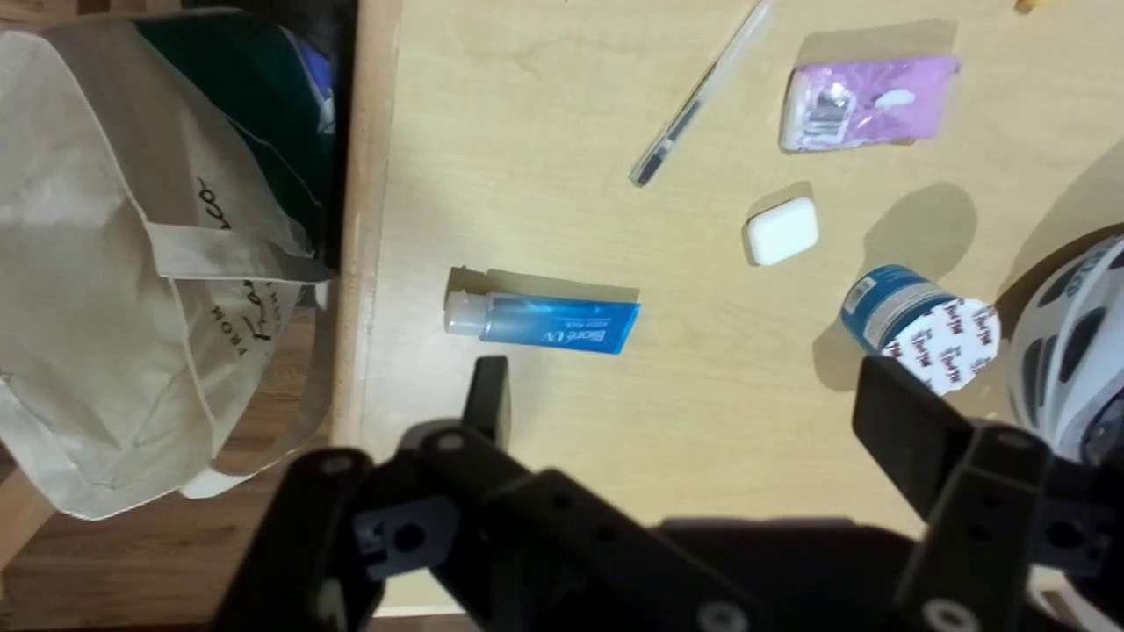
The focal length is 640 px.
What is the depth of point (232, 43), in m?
0.585
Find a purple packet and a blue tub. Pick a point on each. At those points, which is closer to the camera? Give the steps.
Purple packet: pixel (870, 102), depth ≈ 44.0 cm
Blue tub: pixel (897, 306), depth ≈ 50.0 cm
Compare the depths: 44.0 < 50.0
Answer: purple packet
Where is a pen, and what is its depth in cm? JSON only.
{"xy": [700, 94], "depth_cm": 44.0}
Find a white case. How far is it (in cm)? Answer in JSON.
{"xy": [782, 232], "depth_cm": 48.6}
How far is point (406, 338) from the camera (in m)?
0.496
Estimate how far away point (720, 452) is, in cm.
62.4
